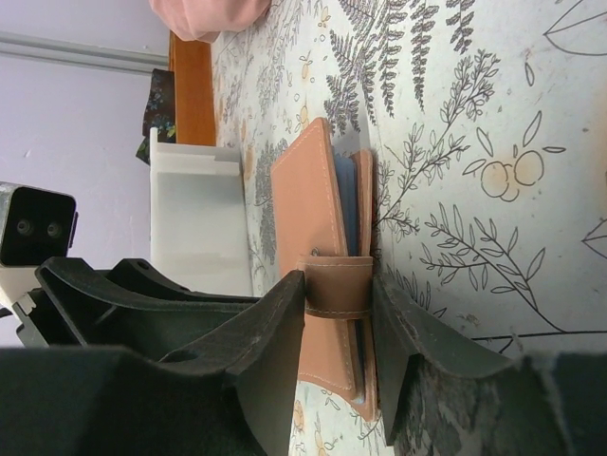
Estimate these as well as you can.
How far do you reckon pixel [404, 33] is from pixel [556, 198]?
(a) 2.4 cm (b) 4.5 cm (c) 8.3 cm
c
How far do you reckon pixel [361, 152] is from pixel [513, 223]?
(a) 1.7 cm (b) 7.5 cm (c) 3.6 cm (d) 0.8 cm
b
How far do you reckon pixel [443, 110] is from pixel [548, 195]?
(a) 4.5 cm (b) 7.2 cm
a
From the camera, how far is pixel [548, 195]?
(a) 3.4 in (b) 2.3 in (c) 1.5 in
a
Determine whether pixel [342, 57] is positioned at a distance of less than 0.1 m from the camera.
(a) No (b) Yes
a
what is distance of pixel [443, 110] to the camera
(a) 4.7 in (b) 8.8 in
a
